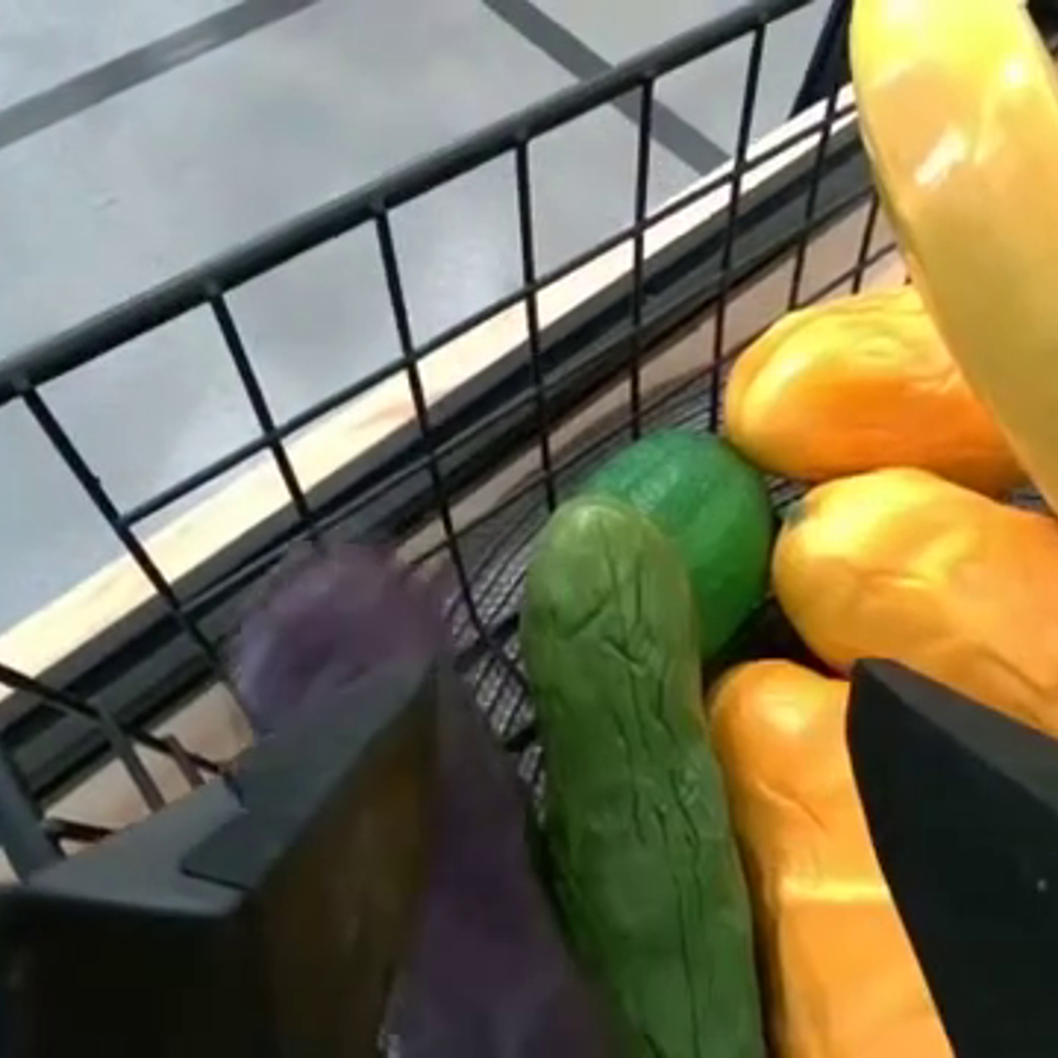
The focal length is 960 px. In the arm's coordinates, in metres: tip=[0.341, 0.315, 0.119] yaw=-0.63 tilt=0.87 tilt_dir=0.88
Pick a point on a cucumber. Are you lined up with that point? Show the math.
Cucumber: at (630, 747)
Spot straight below the gripper: (606, 836)
Offset right in the image ≈ 0.004 m
Offset up in the image ≈ 0.014 m
Image right, in the arm's axes = (cos(yaw), sin(yaw)) = (cos(-0.63), sin(-0.63)) = (0.808, -0.589)
Image up, in the arm's axes = (-sin(yaw), cos(yaw)) = (0.589, 0.808)
Move = offset right × image right + offset up × image up = 0.004 × (0.808, -0.589) + 0.014 × (0.589, 0.808) = (0.011, 0.009) m
Target = tip + move = (0.341, 0.315) + (0.011, 0.009) = (0.352, 0.324) m
Length of the move = √(0.011² + 0.009²) = 0.014 m
Lined up (within 0.02 m)? 0.014 < 0.02, so yes
